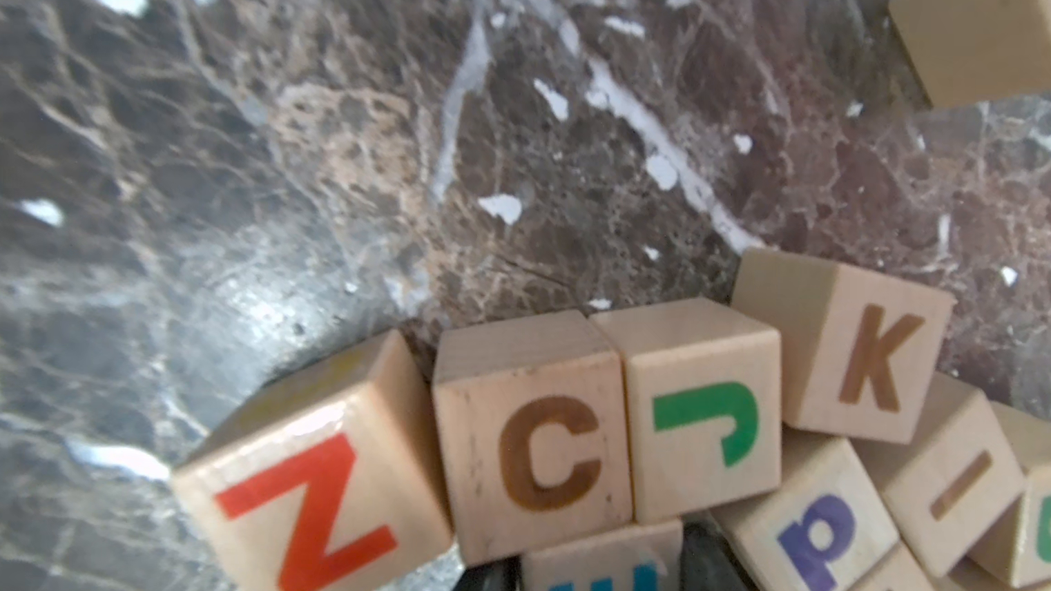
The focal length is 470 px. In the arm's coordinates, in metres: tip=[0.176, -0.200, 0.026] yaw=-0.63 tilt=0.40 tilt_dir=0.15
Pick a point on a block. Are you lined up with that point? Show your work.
Block: pixel (527, 378)
Spot straight below the gripper: (588, 544)
Gap right in the picture: about -0.014 m
Gap up in the picture: about 0.041 m
Picture right, in the arm's axes = (cos(yaw), sin(yaw)) = (cos(-0.63), sin(-0.63)) = (0.808, -0.589)
Picture up, in the arm's axes = (-sin(yaw), cos(yaw)) = (0.589, 0.808)
Move = gap right * picture right + gap up * picture up = -0.014 * (0.808, -0.589) + 0.041 * (0.589, 0.808) = (0.013, 0.041) m
Target = tip + move = (0.176, -0.200) + (0.013, 0.041) = (0.189, -0.159) m
Length of the move = sqrt(0.013^2 + 0.041^2) = 0.043 m
Lined up (within 0.02 m)? 0.043 >= 0.02, so no
